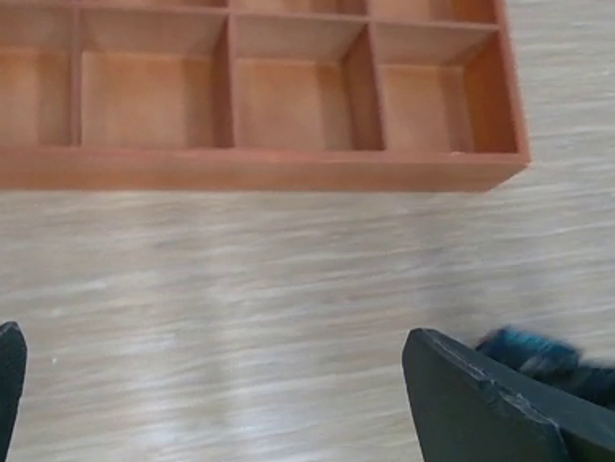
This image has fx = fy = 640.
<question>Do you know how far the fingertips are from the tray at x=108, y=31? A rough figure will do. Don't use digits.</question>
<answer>twenty-seven centimetres</answer>
